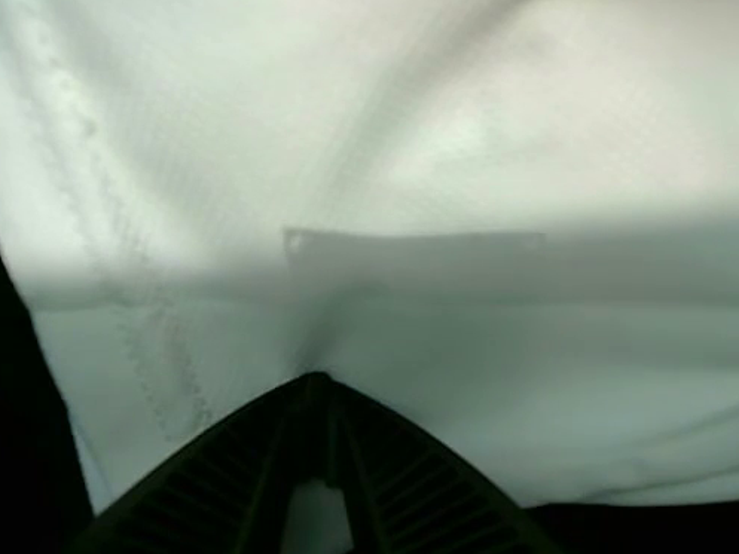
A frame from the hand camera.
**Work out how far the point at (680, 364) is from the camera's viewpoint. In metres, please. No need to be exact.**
It's about 0.14 m away.

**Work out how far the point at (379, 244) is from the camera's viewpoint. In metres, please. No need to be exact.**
It's about 0.12 m away.

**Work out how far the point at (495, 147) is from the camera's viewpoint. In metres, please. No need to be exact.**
It's about 0.12 m away.

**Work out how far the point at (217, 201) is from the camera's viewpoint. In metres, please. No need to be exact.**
It's about 0.12 m away.

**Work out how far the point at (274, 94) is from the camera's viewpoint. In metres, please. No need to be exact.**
It's about 0.12 m away.

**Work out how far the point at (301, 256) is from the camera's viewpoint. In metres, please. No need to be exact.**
It's about 0.12 m away.

